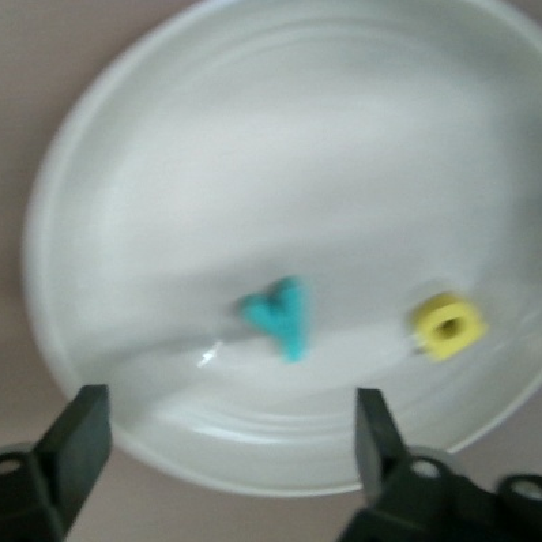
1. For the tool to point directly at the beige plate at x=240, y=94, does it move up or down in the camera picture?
up
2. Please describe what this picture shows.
The picture shows a small teal object and a small yellow object with a hole in it resting inside a large, round, whitish dish, with two dark gripper fingers visible at the bottom edge.
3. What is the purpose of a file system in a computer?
A file system organizes how data is stored, named and retrieved on a storage device.
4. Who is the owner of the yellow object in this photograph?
The photograph does not indicate who owns the yellow object.
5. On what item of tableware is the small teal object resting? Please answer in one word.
Plate
